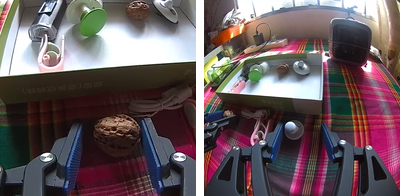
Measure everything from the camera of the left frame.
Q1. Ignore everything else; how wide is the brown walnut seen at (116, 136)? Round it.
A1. Around 3 centimetres.

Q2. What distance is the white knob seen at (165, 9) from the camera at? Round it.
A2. Around 21 centimetres.

